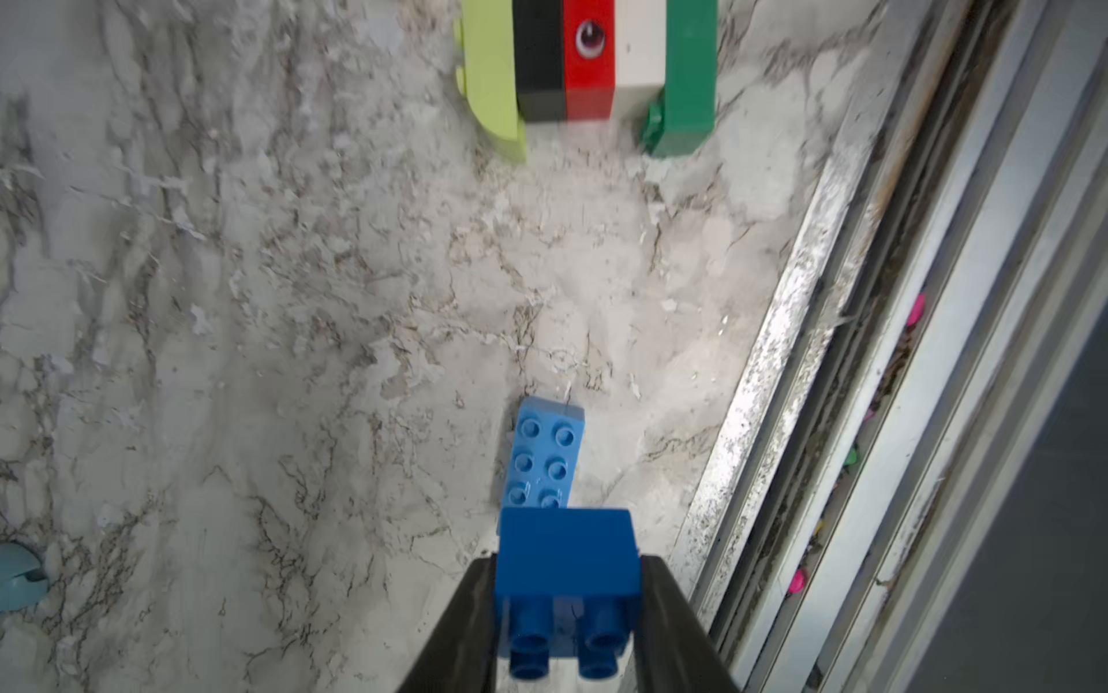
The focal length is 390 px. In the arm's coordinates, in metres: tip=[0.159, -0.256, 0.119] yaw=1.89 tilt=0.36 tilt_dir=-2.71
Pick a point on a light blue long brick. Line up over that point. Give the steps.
Light blue long brick: pixel (545, 456)
Where the gripper would land: (559, 573)
Error right in the picture: about -0.010 m
Error up in the picture: about -0.005 m (measured in the arm's xy plane; from this camera angle, the point appears above the landing spot)
Picture right, in the arm's axes = (cos(yaw), sin(yaw)) = (cos(1.89), sin(1.89)) = (-0.314, 0.949)
Picture up, in the arm's axes = (-sin(yaw), cos(yaw)) = (-0.949, -0.314)
Move = error right * picture right + error up * picture up = -0.010 * (-0.314, 0.949) + (-0.005) * (-0.949, -0.314) = (0.008, -0.008) m
Target = tip + move = (0.159, -0.256) + (0.008, -0.008) = (0.167, -0.264) m
Length of the move = sqrt(0.008^2 + (-0.008)^2) = 0.011 m
Lined up to begin with (within 0.02 m)? 0.011 < 0.02, so yes
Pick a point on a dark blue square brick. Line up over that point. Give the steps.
Dark blue square brick: pixel (566, 539)
Where the gripper would land: (559, 573)
Error right in the picture: about 0.002 m
Error up in the picture: about 0.014 m
Picture right, in the arm's axes = (cos(yaw), sin(yaw)) = (cos(1.89), sin(1.89)) = (-0.314, 0.949)
Picture up, in the arm's axes = (-sin(yaw), cos(yaw)) = (-0.949, -0.314)
Move = error right * picture right + error up * picture up = 0.002 * (-0.314, 0.949) + 0.014 * (-0.949, -0.314) = (-0.014, -0.002) m
Target = tip + move = (0.159, -0.256) + (-0.014, -0.002) = (0.145, -0.258) m
Length of the move = sqrt((-0.014)^2 + (-0.002)^2) = 0.014 m
Lined up to begin with (within 0.02 m)? 0.014 < 0.02, so yes
